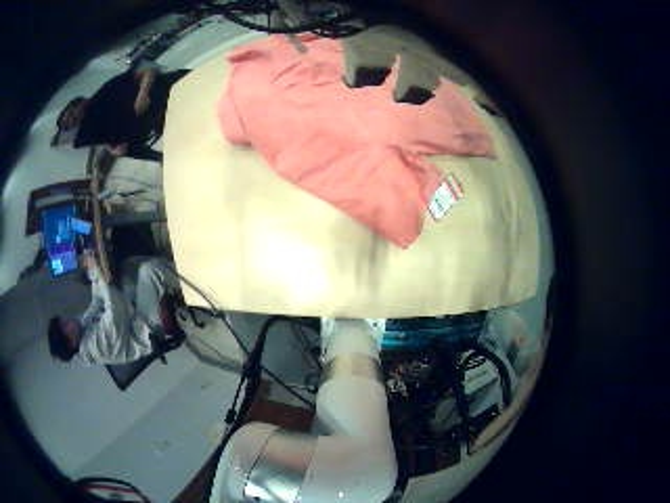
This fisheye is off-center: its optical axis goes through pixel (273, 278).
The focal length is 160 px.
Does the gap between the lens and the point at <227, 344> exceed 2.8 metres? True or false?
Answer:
false
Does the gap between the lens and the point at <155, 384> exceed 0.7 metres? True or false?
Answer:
true
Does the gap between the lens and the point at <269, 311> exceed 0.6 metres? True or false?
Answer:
false
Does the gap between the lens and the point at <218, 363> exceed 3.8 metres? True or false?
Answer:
false
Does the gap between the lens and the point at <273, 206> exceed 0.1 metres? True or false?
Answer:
true
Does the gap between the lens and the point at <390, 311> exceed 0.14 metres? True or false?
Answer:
true
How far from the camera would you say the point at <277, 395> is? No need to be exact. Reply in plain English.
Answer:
Looking through the camera, the point at <277, 395> is about 1.3 metres away.
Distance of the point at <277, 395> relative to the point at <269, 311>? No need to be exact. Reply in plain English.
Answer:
The direct distance between the point at <269, 311> and the point at <277, 395> works out to 1.4 metres.
